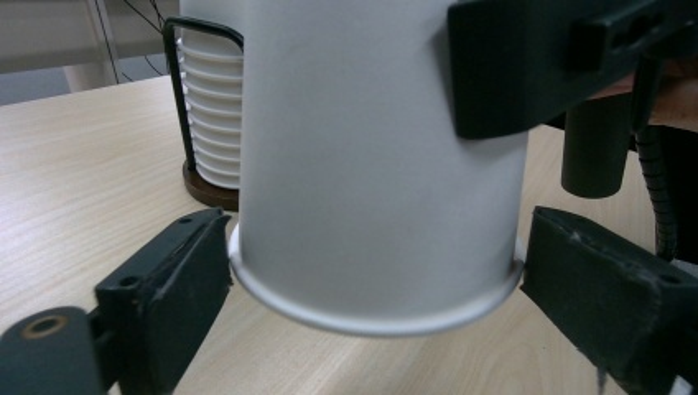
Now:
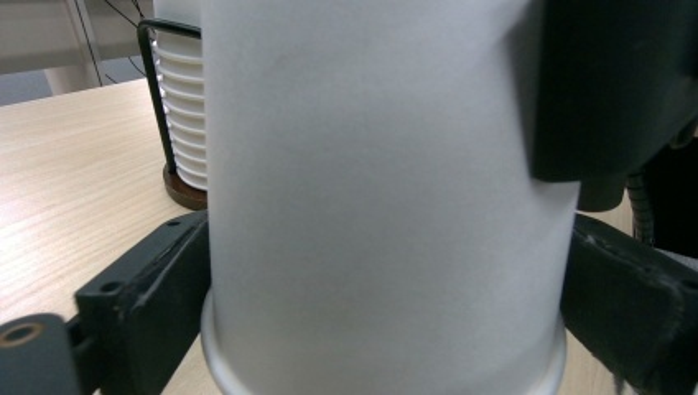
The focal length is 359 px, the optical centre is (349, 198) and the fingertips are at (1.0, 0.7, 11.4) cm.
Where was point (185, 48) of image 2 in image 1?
[207, 46]
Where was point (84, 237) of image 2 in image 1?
[106, 231]
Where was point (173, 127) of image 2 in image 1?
[194, 124]
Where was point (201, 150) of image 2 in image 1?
[220, 147]
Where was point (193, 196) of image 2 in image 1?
[212, 193]
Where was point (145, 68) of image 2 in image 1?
[168, 65]
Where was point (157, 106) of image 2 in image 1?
[179, 102]
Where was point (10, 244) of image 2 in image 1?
[35, 236]
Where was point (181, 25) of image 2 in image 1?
[208, 23]
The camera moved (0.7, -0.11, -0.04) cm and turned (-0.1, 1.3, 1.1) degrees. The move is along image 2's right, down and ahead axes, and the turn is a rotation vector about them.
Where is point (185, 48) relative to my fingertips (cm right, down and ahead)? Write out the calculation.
Match in image 1: (207, 46)
Lens distortion: small
Corrected for the turn = (207, 46) rotated by (0.1, -1.3, -1.1) degrees = (194, 47)
Disparity in x = 194 - 185 = 9 px, too small to triangulate
Estimated depth ≈ 20.8 cm
Right of the camera = (x - centre x) · depth / focal length = (185 - 349) · 20.8 / 359 = -9.5 cm
Down from the camera = (y - centre y) · depth / focal length = (48 - 198) · 20.8 / 359 = -8.7 cm
From the fingertips = (right, down, depth) - fingertips = (-9.5, -8.7, 20.8) - (1.0, 0.7, 11.4) = (-10.5, -9.4, 9.4) cm
Between the fingers? no
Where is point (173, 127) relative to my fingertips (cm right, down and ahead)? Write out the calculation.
Match in image 1: (194, 124)
Lens distortion: small
Corrected for the turn = (194, 124) rotated by (0.1, -1.3, -1.1) degrees = (183, 126)
Disparity in x = 183 - 173 = 10 px
Pixels from centre = 183 - 349 = -166 px
Depth = (focal length · move right - pixels from centre · move ahead) / disparity = (359 · 0.7 - (-166) · (-0.04)) / 10 = (251.3 - 6.64) / 10 = 244.66 / 10 = 24.5 cm
Right of the camera = (x - centre x) · depth / focal length = (173 - 349) · 24.5 / 359 = -12.0 cm
Down from the camera = (y - centre y) · depth / focal length = (127 - 198) · 24.5 / 359 = -4.8 cm
From the fingertips = (right, down, depth) - fingertips = (-12.0, -4.8, 24.5) - (1.0, 0.7, 11.4) = (-13.0, -5.5, 13.1) cm
Between the fingers? no
